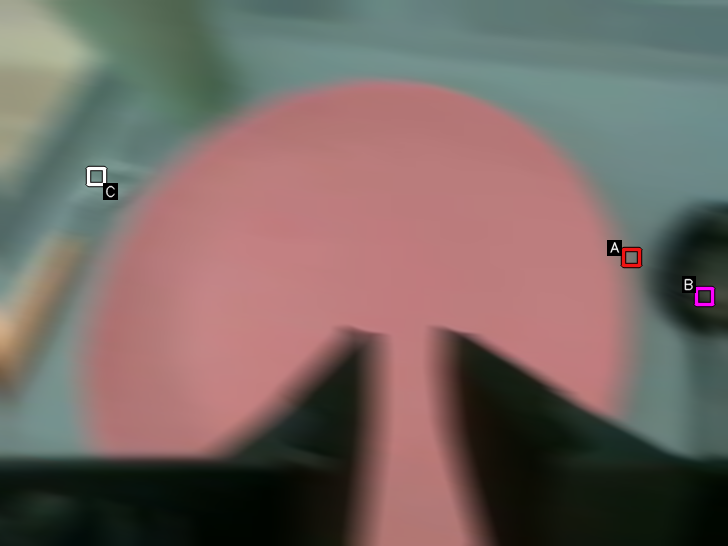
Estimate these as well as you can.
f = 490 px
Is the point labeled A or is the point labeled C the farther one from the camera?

The point labeled C.

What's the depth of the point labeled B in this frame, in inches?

About 7.5 in.

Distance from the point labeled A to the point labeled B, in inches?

About 1.7 in.

